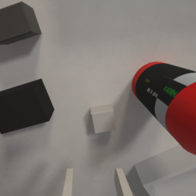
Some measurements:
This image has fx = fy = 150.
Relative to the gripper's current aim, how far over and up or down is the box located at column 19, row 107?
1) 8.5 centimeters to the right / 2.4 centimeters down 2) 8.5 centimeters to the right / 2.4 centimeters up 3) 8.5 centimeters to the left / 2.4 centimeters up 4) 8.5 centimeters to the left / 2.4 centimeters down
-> 3
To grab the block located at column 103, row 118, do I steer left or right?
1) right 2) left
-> 1
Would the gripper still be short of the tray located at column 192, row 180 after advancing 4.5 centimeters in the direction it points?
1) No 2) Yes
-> 2
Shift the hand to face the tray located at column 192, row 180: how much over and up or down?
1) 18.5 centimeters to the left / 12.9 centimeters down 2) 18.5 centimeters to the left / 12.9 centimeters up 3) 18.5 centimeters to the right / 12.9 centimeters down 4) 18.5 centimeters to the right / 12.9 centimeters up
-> 3
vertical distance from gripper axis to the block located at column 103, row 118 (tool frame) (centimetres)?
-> 0.1 centimeters up
